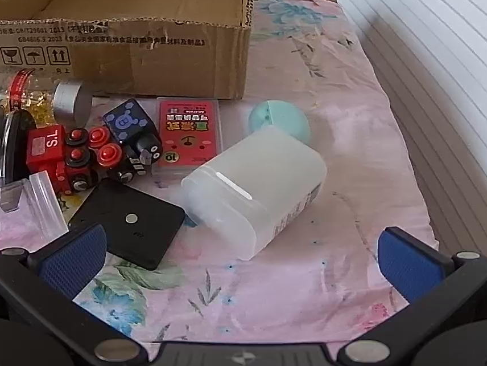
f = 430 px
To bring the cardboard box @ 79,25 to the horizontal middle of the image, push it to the right.
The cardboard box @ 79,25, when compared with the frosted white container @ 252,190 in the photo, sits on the left.
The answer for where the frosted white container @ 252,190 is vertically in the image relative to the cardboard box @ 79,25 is down.
